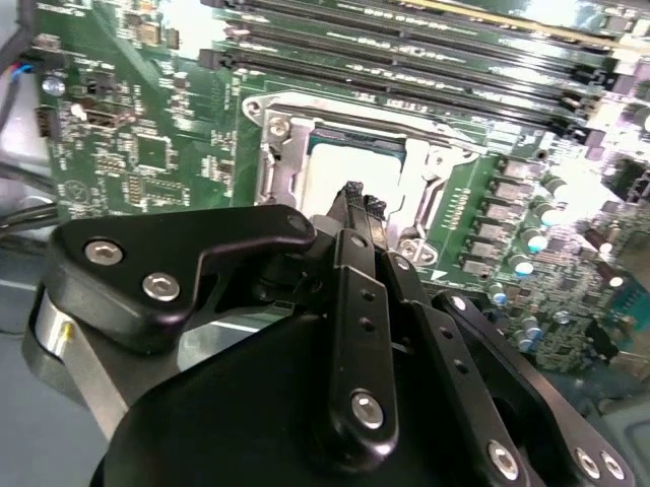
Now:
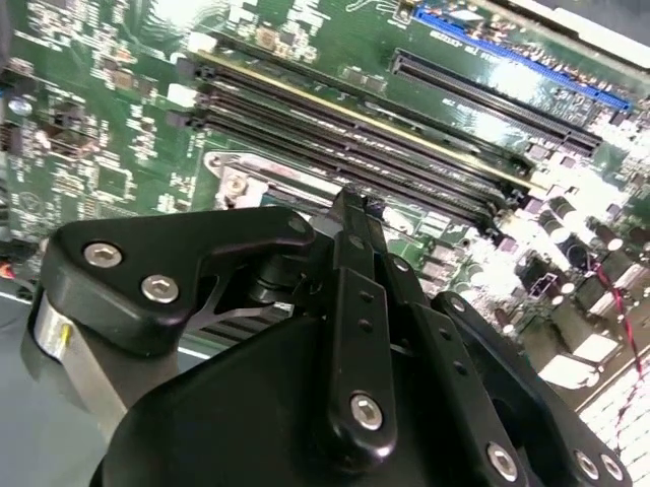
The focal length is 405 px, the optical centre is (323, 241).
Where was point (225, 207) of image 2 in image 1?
[272, 157]
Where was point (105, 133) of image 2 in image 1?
[138, 99]
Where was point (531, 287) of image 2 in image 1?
[628, 192]
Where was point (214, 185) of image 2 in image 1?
[256, 135]
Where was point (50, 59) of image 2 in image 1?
[74, 28]
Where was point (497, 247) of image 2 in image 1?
[581, 148]
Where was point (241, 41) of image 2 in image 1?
out of view
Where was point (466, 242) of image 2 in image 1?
[542, 155]
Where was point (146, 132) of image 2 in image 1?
[180, 89]
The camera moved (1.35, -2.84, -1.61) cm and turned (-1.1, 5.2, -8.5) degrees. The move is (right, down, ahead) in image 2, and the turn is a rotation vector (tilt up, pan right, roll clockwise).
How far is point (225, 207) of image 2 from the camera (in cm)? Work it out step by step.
Same point in image 1: (272, 157)
Lens distortion: small
Without the rotation = (272, 157) rotated by (1.1, -5.2, 8.5) degrees = (248, 138)
Parallax in y = 138 − 207 = -69 px
Pixels from centre = 138 − 241 = -103 px
Depth = (focal length × move down − pixels from centre × move ahead) ÷ parallax = (405 × (-2.84) − (-103) × (-1.61)) ÷ (-69) = (-1150.2 − 165.83) ÷ (-69) = -1316.03 ÷ (-69) = 19.1 cm
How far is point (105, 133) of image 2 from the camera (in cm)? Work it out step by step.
Same point in image 1: (138, 99)
Lens distortion: small
Without the rotation = (138, 99) rotated by (1.1, -5.2, 8.5) degrees = (115, 54)
Parallax in y = 54 − 133 = -79 px
Pixels from centre = 54 − 241 = -187 px
Depth = (focal length × move down − pixels from centre × move ahead) ÷ parallax = (405 × (-2.84) − (-187) × (-1.61)) ÷ (-79) = (-1150.2 − 301.07) ÷ (-79) = -1451.27 ÷ (-79) = 18.4 cm
